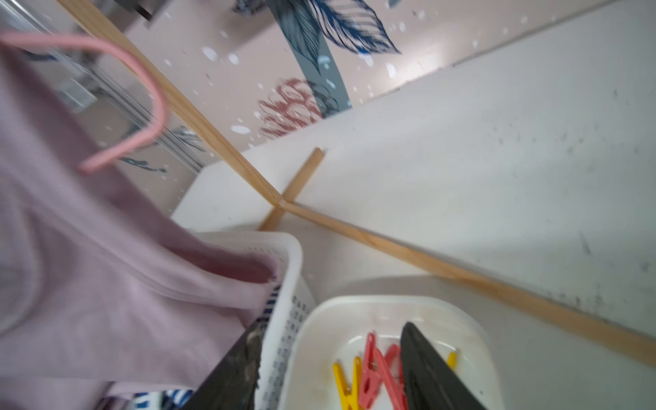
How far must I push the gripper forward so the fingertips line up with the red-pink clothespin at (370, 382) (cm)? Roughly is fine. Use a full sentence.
In the gripper's forward direction, the gap from the tips to the red-pink clothespin at (370, 382) measures 6 centimetres.
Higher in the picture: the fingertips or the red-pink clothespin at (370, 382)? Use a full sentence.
The fingertips are higher in the picture.
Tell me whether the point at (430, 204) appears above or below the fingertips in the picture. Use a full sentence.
The point at (430, 204) appears above the fingertips in the picture.
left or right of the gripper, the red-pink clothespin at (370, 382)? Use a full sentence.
The lateral correction needed for the red-pink clothespin at (370, 382) is to the right.
